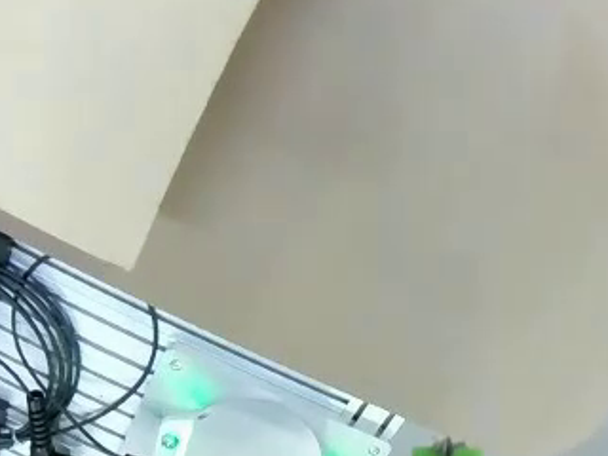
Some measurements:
What's farther from the viewpoint: the spot at pixel <386, 394> or the spot at pixel <12, 57>? Answer: The spot at pixel <386, 394>.
Is the spot at pixel <29, 33> nearer to the camera than the spot at pixel <320, 306>, or the other way round? Answer: The spot at pixel <29, 33>.
What is the Euclidean distance between the spot at pixel <420, 113> and the spot at pixel <386, 394>? (in cm) Answer: ~19 cm.
